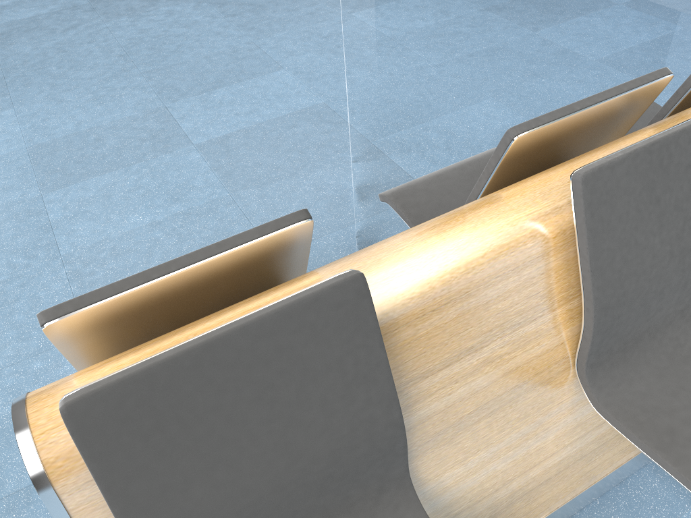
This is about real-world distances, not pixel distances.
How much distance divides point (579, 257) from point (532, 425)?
417 millimetres

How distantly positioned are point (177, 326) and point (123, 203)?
1656mm

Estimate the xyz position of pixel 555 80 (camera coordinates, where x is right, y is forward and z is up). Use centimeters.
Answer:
(114, 325, 97)

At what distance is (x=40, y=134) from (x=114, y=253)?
47.0 inches

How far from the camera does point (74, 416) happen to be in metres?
0.83

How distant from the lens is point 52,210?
8.75 ft

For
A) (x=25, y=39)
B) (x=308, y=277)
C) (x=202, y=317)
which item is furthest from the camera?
(x=25, y=39)

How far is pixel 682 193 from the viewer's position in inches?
49.9

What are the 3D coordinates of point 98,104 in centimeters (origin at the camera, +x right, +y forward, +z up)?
(-140, 338, 87)

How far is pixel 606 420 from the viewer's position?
1.35 meters

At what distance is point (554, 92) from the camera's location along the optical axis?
3.15 meters

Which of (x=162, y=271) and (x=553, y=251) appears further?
(x=553, y=251)

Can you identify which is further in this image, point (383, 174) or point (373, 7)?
point (373, 7)

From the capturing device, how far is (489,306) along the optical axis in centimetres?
120

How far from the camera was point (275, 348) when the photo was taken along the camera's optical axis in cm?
94

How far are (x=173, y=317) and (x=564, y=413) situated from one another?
923 millimetres

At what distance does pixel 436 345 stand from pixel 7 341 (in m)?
1.67

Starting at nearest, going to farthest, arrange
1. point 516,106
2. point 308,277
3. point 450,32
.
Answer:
1. point 308,277
2. point 516,106
3. point 450,32

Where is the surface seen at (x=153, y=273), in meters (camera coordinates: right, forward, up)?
(-0.32, 1.01, -0.02)

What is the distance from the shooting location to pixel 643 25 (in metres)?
3.69

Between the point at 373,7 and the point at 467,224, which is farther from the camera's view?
the point at 373,7

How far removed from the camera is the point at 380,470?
1.13 m

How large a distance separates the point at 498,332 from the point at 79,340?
0.80 meters
